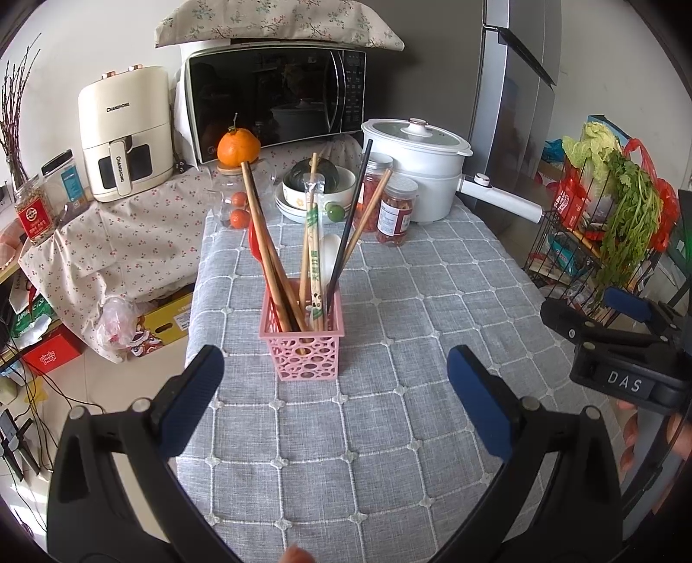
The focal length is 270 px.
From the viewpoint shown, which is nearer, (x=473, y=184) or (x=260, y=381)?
(x=260, y=381)

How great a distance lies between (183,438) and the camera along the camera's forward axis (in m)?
0.065

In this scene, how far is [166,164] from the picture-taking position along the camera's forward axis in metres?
0.487

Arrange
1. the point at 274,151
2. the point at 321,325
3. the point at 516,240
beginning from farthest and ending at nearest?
the point at 516,240 → the point at 274,151 → the point at 321,325

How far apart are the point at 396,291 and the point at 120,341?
1.944 ft

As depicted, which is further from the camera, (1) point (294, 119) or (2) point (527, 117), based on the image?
(2) point (527, 117)

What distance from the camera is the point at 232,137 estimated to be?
0.394 m

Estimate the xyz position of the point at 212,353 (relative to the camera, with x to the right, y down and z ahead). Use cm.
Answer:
(-4.9, 3.2, 9.4)

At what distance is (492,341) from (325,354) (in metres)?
0.251

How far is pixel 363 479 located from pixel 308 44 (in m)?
0.755

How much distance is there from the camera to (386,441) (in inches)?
9.30

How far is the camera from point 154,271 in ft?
1.782

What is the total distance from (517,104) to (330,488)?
94.9cm

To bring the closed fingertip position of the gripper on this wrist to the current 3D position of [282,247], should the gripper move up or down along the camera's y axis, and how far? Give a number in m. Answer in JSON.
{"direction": "up", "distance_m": 0.079}

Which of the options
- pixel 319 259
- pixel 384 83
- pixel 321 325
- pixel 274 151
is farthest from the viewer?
pixel 384 83

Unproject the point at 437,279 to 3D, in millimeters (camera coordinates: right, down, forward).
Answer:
(170, 11, 420)

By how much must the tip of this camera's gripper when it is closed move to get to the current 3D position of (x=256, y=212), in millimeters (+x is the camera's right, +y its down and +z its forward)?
(-76, -93, 115)

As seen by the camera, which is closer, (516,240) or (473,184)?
(473,184)

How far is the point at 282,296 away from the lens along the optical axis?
265 millimetres

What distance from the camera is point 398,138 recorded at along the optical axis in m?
0.421

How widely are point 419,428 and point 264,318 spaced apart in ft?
0.669

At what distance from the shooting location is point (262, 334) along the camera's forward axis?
224 mm

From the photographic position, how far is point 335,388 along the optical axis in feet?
0.935

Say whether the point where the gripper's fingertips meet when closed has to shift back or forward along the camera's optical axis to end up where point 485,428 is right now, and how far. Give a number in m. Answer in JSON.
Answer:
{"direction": "back", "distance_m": 0.062}

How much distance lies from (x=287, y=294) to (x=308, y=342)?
0.183 feet

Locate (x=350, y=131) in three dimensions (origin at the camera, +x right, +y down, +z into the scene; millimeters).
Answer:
(42, -385, 649)

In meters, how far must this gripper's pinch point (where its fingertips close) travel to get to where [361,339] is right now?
0.215
